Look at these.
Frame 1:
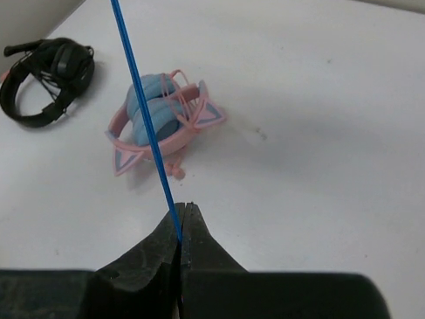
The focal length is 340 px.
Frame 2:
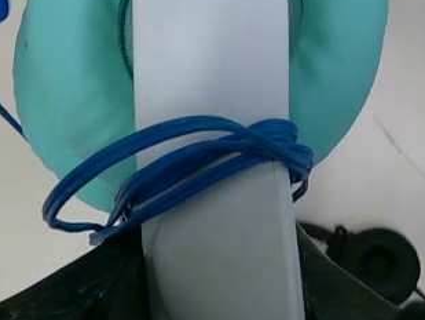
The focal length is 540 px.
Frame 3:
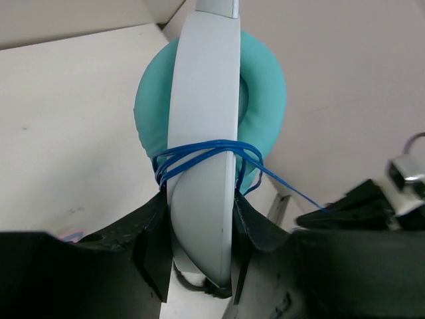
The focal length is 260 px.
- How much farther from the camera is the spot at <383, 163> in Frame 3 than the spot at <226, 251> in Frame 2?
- 26.3 inches
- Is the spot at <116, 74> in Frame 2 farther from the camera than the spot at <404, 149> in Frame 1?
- no
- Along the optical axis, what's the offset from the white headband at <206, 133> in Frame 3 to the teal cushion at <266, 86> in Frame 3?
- 0.9 inches
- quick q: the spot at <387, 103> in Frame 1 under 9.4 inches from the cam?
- no
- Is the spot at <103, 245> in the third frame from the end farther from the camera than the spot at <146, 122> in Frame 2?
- yes
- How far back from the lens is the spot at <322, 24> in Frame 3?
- 26.0 inches
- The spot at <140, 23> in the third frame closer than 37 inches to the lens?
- yes
